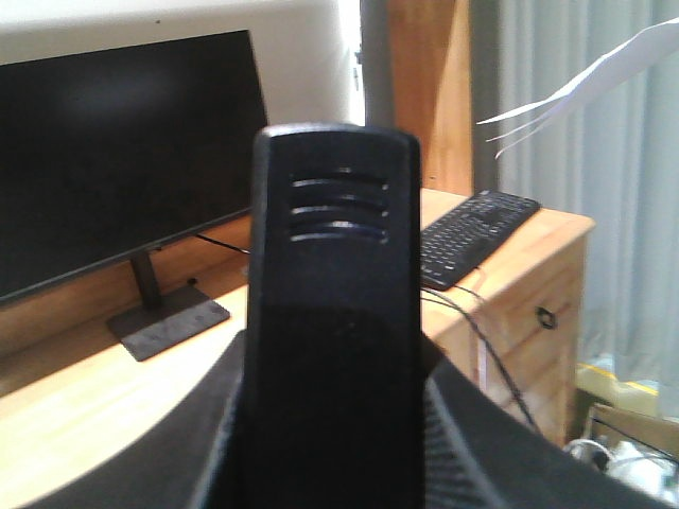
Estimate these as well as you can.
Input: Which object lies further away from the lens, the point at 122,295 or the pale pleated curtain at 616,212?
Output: The pale pleated curtain at 616,212
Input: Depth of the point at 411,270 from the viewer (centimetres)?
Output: 11.1 centimetres
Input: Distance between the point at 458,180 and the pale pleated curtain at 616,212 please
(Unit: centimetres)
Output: 47.4 centimetres
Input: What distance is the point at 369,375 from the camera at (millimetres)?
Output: 104 millimetres
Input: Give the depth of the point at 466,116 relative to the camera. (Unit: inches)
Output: 49.4 inches
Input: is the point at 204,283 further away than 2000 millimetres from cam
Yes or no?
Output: No
